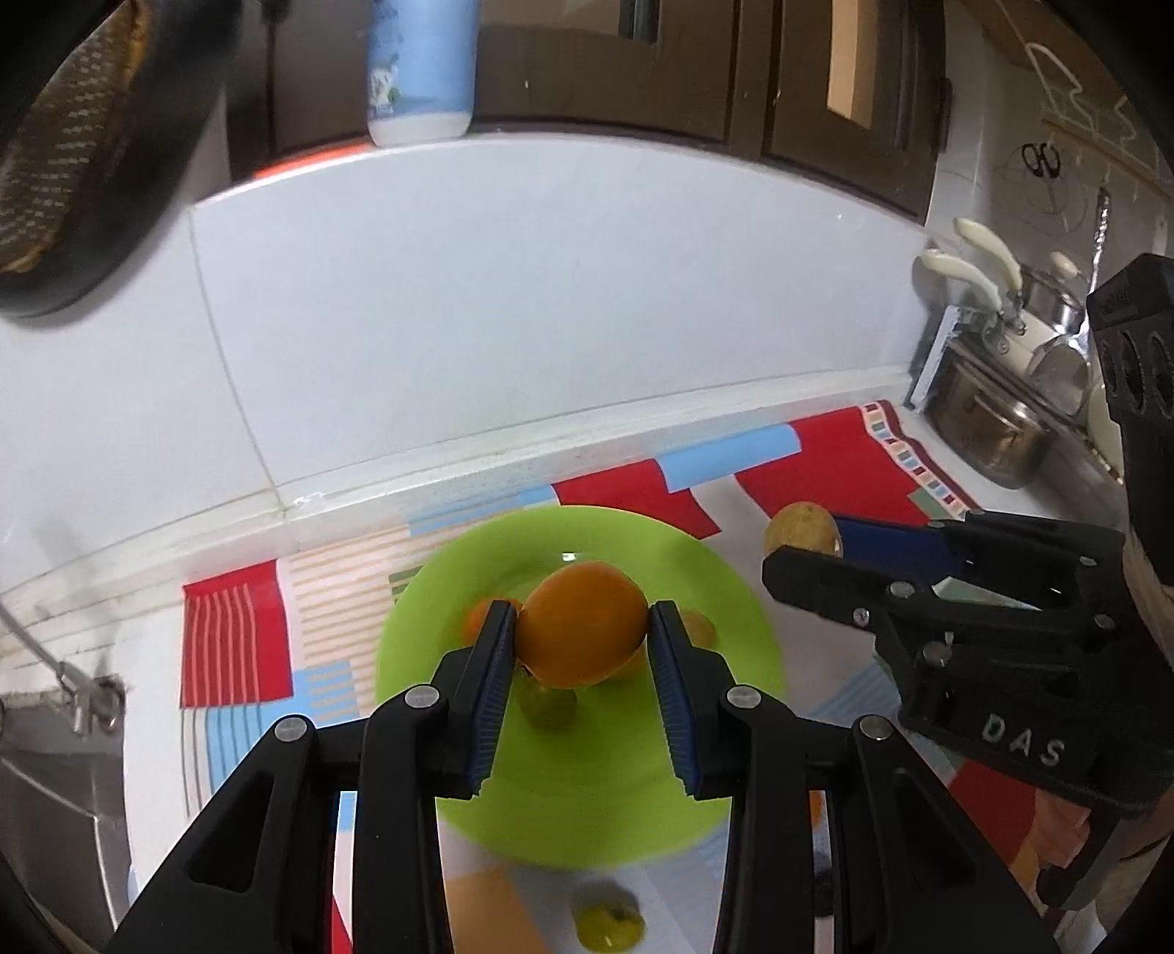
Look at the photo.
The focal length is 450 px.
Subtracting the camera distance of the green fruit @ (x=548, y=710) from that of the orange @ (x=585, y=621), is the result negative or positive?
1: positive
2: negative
2
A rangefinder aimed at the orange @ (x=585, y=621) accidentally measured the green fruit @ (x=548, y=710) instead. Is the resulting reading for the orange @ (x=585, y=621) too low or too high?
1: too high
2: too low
1
